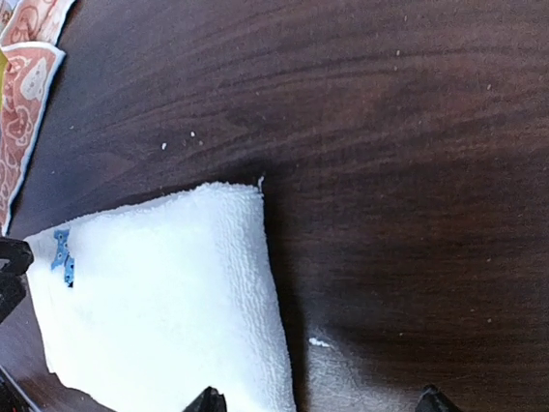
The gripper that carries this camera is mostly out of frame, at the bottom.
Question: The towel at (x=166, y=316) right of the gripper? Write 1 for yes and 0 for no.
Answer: 0

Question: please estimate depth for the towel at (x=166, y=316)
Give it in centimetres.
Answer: 13.8

